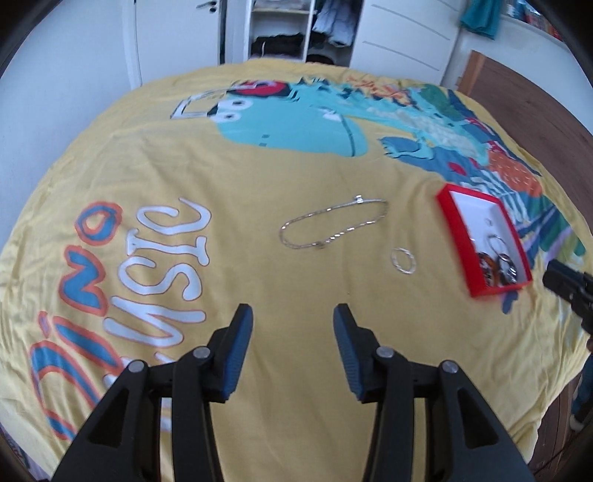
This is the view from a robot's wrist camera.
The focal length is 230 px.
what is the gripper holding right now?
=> nothing, it's empty
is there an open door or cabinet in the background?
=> yes, there's an open closet with clothes inside at the back.
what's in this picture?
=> a bed with a yellow cartoon-print cover has a silver chain, a ring-shaped piece and a red-edged open box of jewelry on it, with black gripper fingers in front.
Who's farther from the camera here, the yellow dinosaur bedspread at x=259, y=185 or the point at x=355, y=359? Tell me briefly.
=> the yellow dinosaur bedspread at x=259, y=185
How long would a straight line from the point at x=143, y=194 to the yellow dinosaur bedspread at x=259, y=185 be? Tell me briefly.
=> Close to 18.3cm.
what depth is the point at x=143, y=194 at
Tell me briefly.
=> Its depth is about 28.5cm.
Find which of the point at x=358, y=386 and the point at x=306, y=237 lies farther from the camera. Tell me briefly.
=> The point at x=306, y=237 sits farther back.
